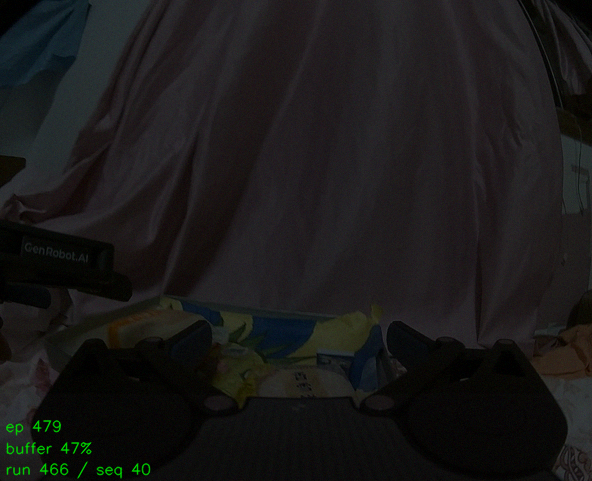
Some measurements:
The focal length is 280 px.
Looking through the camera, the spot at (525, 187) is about 37 cm away.
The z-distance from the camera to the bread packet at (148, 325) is 19 cm.
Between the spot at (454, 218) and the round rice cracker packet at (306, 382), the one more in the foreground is the round rice cracker packet at (306, 382).
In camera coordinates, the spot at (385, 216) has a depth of 44 cm.
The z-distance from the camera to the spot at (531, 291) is 41 cm.
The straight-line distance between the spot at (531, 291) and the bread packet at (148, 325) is 64 cm.
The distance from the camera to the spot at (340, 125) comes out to 44 cm.
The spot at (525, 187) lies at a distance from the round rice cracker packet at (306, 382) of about 51 cm.
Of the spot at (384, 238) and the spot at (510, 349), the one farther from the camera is the spot at (384, 238).
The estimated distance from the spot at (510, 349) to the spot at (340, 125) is 45 cm.
